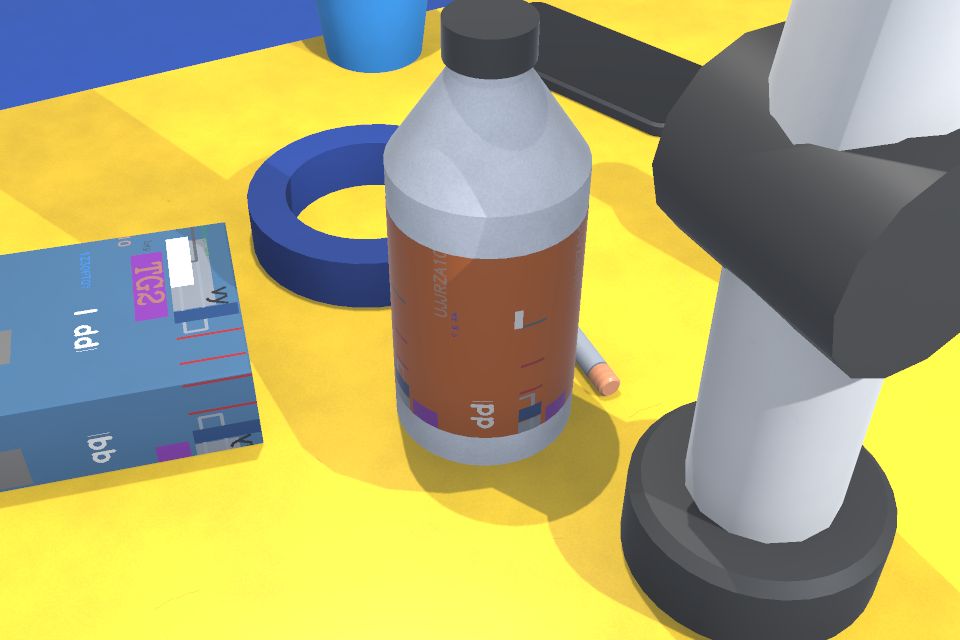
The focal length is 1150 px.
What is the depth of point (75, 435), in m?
0.407
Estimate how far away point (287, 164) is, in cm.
53.4
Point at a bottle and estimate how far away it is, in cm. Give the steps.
Location: (486, 244)
Endpoints: (387, 233), (586, 233)
Apparent size = 586 - 387 = 199 px
True size ≈ 6.6 cm
Distance = focal length * true size / apparent size = 1150 * 6.6 / 199 = 38.1 cm
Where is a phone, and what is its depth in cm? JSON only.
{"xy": [609, 70], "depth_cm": 63.6}
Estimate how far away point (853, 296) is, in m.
0.266
